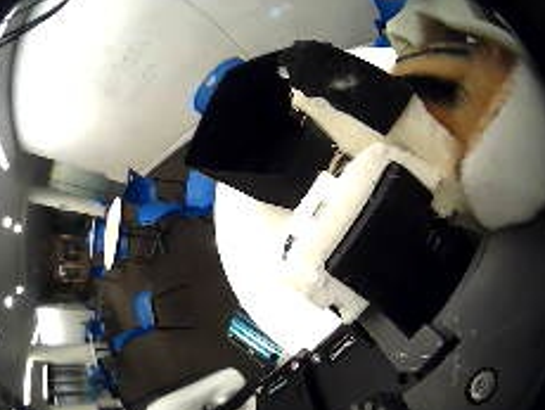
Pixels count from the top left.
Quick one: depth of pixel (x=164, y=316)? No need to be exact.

189 centimetres

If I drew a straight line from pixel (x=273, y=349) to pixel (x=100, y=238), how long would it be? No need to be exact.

341 centimetres

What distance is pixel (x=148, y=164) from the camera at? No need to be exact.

325 centimetres

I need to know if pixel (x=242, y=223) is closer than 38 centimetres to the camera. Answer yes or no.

No

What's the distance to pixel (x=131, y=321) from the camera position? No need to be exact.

239 centimetres

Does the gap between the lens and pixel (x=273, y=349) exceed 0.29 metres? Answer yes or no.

Yes

